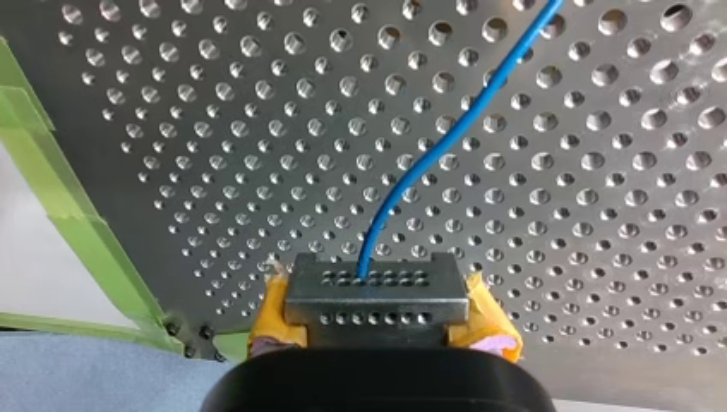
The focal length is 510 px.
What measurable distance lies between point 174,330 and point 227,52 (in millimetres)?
252

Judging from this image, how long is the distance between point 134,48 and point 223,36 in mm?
47

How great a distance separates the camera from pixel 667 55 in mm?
187

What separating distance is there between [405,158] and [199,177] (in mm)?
116

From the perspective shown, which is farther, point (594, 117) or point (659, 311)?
point (659, 311)

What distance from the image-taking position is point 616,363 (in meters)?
0.31

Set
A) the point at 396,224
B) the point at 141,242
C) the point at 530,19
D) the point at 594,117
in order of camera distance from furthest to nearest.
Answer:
the point at 141,242 > the point at 396,224 > the point at 594,117 > the point at 530,19

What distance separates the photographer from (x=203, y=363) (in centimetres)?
47.7

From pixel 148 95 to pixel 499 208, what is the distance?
0.18 metres

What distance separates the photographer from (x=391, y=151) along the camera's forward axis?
243mm

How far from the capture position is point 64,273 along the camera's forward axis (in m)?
0.39

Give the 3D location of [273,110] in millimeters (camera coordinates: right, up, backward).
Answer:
(-43, 51, -241)

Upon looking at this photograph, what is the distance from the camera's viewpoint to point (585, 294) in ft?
0.92

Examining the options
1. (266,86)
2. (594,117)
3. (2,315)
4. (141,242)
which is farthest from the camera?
(2,315)

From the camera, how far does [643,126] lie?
0.21 meters

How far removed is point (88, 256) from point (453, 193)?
260 millimetres

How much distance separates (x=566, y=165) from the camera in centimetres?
22.7

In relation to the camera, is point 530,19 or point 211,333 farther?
point 211,333

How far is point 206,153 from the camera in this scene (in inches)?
10.60

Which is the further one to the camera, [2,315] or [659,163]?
[2,315]

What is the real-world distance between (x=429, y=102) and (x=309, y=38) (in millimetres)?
57

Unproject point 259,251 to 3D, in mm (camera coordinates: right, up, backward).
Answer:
(-65, -19, -315)

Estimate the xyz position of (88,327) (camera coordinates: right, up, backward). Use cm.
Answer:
(-24.5, -9.4, -45.9)
